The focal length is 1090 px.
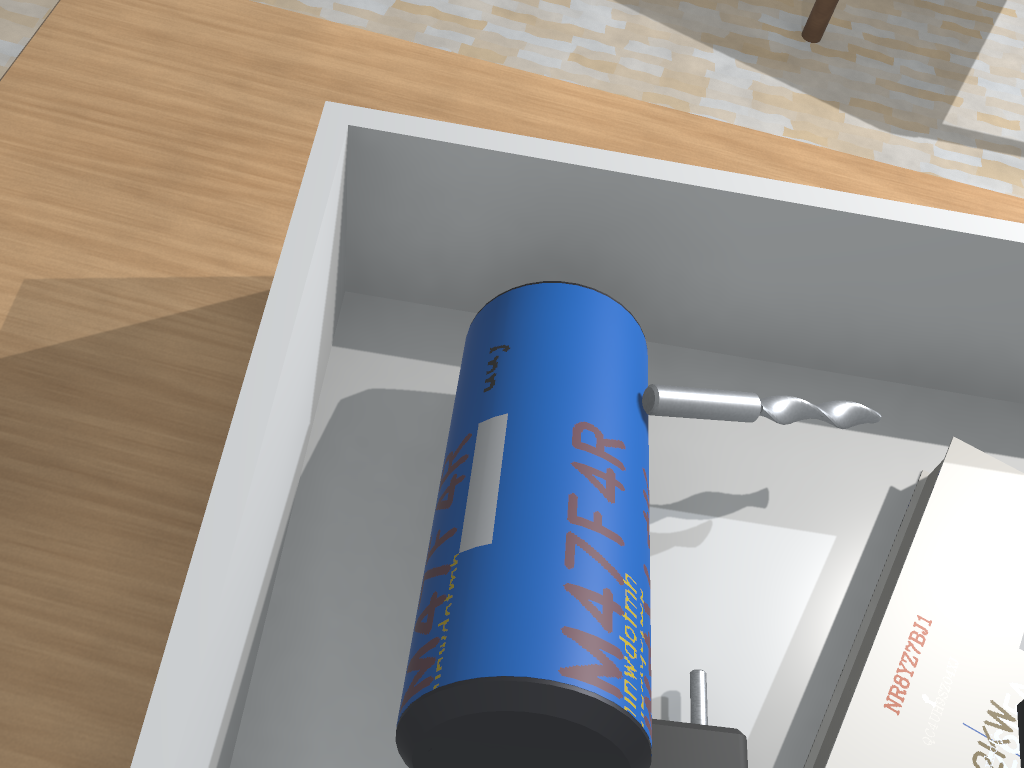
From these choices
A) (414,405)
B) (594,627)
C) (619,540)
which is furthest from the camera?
(414,405)

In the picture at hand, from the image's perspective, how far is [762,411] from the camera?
29.3 cm

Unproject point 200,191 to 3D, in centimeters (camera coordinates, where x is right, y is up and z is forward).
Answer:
(-10.6, 6.5, 37.1)

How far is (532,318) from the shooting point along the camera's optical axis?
0.289 metres

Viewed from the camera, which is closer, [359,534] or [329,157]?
[329,157]

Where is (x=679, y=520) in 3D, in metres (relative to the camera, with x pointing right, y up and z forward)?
(0.049, -0.040, 0.323)

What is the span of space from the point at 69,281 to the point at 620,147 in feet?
0.659

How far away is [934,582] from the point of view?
0.298 m

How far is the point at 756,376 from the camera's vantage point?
35.6cm

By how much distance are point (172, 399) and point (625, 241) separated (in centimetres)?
14.2

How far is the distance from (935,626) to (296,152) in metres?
0.258

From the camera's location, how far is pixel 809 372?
0.360 m

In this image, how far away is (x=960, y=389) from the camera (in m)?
0.363

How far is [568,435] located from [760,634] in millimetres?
95

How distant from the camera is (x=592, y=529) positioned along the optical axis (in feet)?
0.784

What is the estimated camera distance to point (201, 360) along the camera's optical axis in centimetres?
33.4

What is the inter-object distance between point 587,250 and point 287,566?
12.5 centimetres

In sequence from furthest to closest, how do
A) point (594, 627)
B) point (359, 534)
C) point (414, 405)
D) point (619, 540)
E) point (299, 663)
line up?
point (414, 405) > point (359, 534) > point (299, 663) > point (619, 540) > point (594, 627)

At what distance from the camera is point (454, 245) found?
0.329 meters

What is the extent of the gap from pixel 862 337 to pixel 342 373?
16.4 cm

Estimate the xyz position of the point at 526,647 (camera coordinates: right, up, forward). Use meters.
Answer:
(0.003, -0.051, 0.213)

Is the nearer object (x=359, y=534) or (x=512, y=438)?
(x=512, y=438)
